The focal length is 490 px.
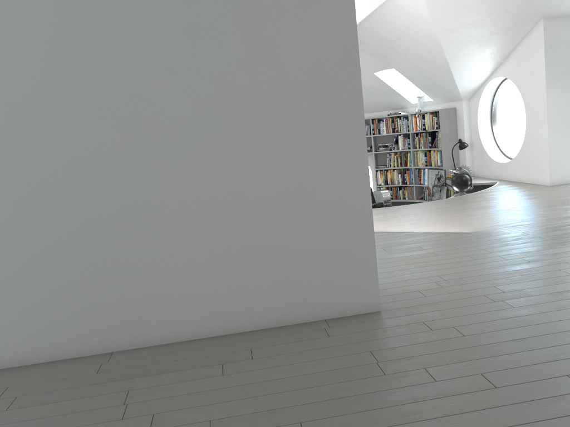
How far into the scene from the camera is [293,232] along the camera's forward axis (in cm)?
300

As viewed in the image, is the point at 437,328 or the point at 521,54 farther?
the point at 521,54

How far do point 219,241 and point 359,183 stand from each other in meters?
0.92

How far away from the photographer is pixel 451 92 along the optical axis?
365 inches

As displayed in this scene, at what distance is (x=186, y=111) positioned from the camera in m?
2.84

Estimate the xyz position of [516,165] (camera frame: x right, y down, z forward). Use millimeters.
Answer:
(3839, -544, 8190)

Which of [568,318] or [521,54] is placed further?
[521,54]

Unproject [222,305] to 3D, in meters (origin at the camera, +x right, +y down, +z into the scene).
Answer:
(-0.38, 0.65, 2.99)

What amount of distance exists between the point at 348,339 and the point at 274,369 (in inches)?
19.2

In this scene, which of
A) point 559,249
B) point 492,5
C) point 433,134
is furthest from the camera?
point 433,134

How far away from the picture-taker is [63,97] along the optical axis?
274 cm

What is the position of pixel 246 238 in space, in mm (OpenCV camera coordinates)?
(-229, 241, 2965)

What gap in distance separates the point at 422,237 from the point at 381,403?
312cm

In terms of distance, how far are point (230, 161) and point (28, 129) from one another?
1.12 metres

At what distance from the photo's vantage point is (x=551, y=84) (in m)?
7.24

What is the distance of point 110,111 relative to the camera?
2782 mm

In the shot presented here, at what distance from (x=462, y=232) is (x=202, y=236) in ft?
10.3

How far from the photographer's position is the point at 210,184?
290 cm

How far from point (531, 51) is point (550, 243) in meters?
4.35

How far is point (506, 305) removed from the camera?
3004mm

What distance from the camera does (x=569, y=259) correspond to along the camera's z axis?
376 centimetres

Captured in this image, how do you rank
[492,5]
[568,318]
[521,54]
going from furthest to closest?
[521,54] > [492,5] > [568,318]

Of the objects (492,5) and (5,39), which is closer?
(5,39)
